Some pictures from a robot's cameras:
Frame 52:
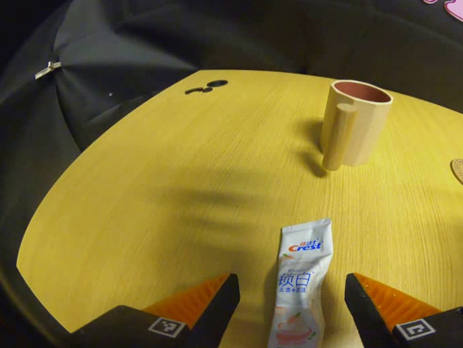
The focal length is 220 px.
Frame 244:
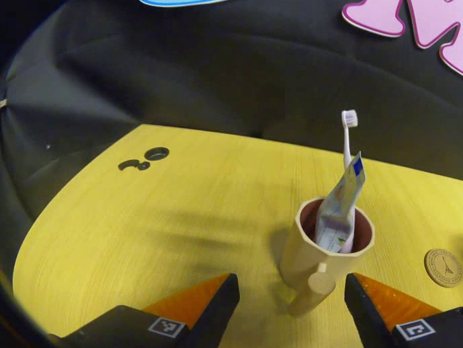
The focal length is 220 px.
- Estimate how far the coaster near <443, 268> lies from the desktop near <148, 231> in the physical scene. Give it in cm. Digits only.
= 44.8
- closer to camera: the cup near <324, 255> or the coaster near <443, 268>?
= cup
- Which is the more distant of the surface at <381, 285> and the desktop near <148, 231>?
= desktop near <148, 231>
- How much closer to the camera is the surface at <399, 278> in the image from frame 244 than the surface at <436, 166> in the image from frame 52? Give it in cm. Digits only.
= 3.0
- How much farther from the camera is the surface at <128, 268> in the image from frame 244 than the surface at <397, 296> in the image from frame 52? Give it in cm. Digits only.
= 14.4
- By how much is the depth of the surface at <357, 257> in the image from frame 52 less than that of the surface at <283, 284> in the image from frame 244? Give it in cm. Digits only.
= 5.2
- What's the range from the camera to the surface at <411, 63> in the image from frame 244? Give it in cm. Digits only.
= 23.4
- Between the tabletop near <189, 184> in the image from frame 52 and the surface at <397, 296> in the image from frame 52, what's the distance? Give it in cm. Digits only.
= 23.8
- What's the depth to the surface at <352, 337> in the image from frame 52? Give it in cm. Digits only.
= 10.2
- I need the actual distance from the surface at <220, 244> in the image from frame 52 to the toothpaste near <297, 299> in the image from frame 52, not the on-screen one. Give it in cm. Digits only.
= 9.2
